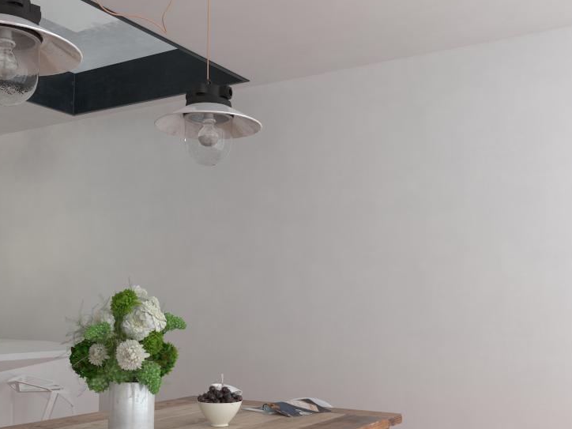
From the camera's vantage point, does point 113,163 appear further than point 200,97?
Yes

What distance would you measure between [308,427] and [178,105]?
3.01 m

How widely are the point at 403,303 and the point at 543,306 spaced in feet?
2.37

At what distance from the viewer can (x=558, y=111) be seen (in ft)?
11.4

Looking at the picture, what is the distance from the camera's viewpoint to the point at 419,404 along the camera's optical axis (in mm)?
3654

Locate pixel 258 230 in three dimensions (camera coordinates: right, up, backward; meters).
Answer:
(-0.17, -0.10, -4.30)

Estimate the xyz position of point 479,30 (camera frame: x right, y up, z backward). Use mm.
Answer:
(971, 920, -3560)

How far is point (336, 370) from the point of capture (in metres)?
3.92

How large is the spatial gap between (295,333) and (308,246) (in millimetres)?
515

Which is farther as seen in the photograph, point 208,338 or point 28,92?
point 208,338

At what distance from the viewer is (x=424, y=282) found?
3.72 m

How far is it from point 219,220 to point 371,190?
1.06 metres

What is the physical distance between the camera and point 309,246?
4107mm

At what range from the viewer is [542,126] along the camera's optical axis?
351 centimetres

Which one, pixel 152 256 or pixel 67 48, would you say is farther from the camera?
pixel 152 256

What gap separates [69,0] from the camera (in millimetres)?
3924

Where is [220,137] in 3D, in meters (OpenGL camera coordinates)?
(-0.22, 0.26, -2.38)

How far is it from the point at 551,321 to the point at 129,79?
3.11 m

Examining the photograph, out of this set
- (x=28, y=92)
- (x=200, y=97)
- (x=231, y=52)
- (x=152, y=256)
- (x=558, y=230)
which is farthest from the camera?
(x=152, y=256)

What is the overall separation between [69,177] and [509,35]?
10.6 ft

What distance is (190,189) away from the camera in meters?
4.61

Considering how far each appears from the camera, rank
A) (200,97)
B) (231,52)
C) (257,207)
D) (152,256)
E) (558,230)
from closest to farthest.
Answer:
(200,97), (558,230), (231,52), (257,207), (152,256)

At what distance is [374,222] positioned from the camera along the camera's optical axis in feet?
12.8
